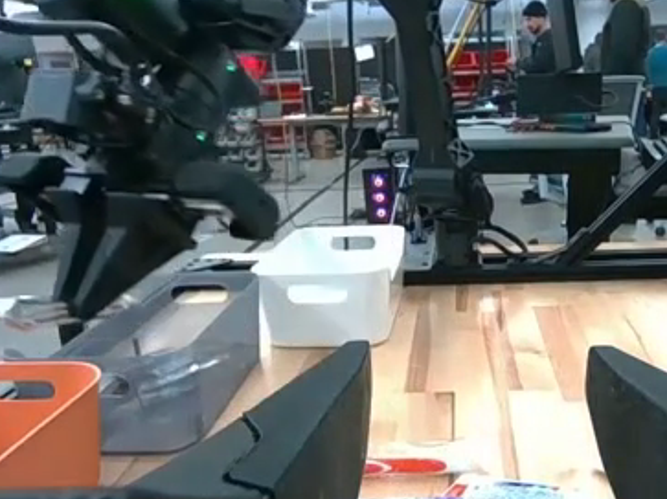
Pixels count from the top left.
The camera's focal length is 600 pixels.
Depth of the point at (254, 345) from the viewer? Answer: approx. 21.3 inches
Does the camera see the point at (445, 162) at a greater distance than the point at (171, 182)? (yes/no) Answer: yes
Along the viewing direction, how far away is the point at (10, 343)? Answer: approx. 97.1 inches
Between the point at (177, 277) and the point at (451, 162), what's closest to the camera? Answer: the point at (177, 277)
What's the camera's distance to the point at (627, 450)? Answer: approx. 3.3 inches
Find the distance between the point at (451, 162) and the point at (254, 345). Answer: approx. 12.2 inches
